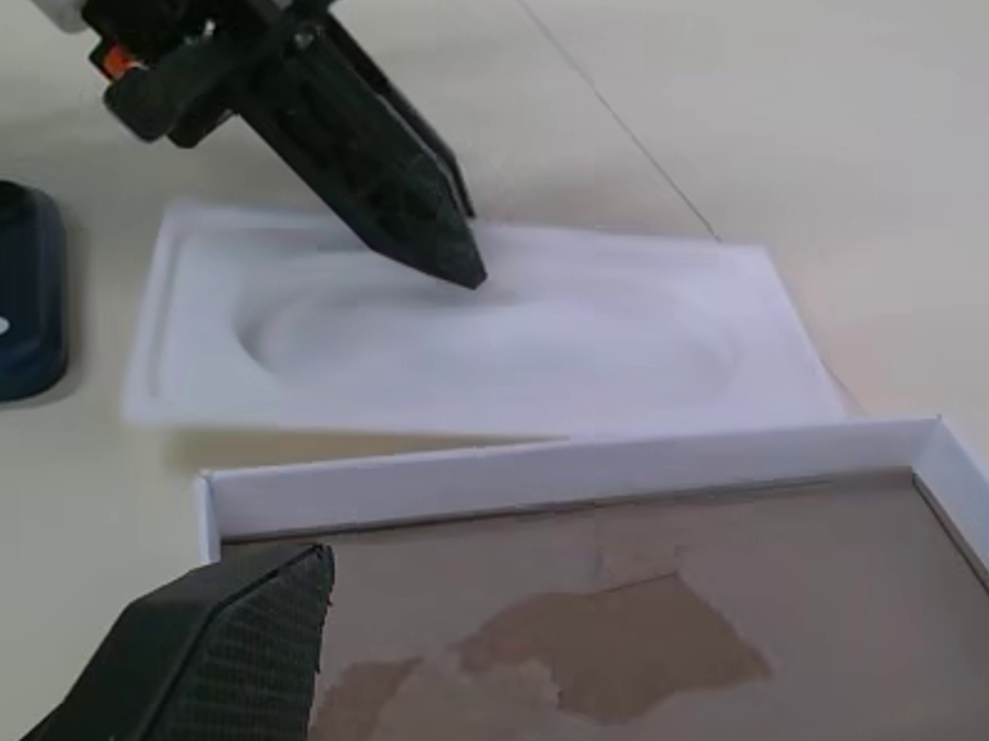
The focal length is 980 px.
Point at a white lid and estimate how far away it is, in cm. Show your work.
Location: (278, 325)
Endpoints: (141, 314), (803, 332)
Size in the image = √((803 - 141)² + (332 - 314)²) = 662 px
Actual size ≈ 18.4 cm
Distance = focal length × actual size / size in the image = 980 × 18.4 / 662 = 27.2 cm
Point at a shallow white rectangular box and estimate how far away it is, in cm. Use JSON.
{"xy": [806, 499], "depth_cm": 24.2}
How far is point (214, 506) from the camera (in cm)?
20.3
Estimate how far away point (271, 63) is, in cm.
23.9
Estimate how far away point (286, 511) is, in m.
0.208
